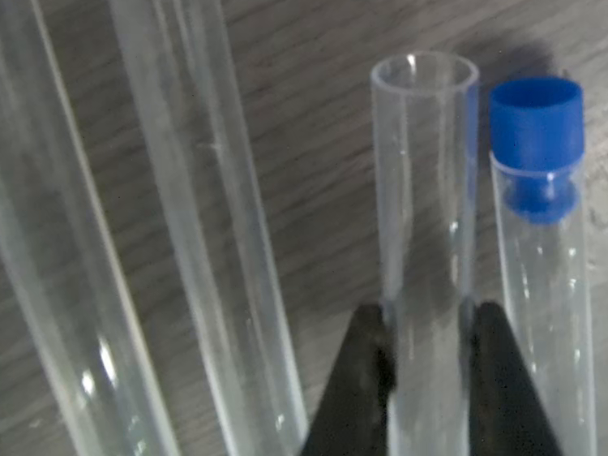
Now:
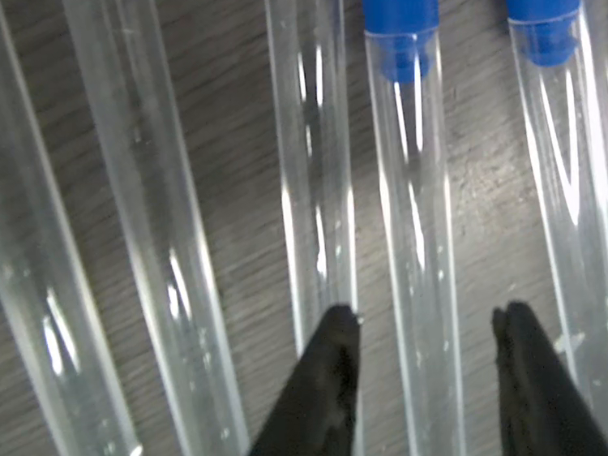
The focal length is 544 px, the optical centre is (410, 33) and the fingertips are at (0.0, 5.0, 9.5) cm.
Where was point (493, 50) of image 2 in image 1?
out of view
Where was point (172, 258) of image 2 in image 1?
[260, 392]
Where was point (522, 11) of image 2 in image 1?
out of view
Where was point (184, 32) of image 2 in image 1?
[276, 146]
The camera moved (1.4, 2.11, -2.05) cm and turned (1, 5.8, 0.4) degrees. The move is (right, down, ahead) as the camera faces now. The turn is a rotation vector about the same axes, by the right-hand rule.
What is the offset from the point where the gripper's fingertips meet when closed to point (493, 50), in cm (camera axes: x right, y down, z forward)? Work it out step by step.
Match in image 1: out of view, so can't triangulate
Depth by eye ≈ 12.4 cm
Right of the camera = (x - centre x) * depth / focal length = (493 - 410) * 12.4 / 544 = 1.9 cm
Down from the camera = (y - centre y) * depth / focal length = (50 - 33) * 12.4 / 544 = 0.4 cm
From the fingertips = (right, down, depth) - fingertips = (1.9, 0.4, 12.4) - (0.0, 5.0, 9.5) = (1.9, -4.6, 2.9) cm
Between the fingers? no
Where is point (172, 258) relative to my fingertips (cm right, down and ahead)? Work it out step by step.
Match in image 1: (260, 392)
Lens distortion: small
Corrected for the turn = (260, 392) rotated by (-1, -5.8, -0.4) degrees = (199, 420)
Shift in y = 420 - 258 = 162 px
Pixels from centre = 420 - 33 = 387 px
Depth = (focal length * move down - pixels from centre * move ahead) / shift = (544 * 2.11 - 387 * (-2.05)) / 162 = (1147.84 - (-793.35)) / 162 = 1941.19 / 162 = 12.0 cm
Right of the camera ≈ -5.3 cm
Down from the camera ≈ 4.6 cm
From the fingertips = (right, down, depth) - fingertips = (-5.3, 4.6, 12.0) - (0.0, 5.0, 9.5) = (-5.3, -0.4, 2.5) cm
Between the fingers? no
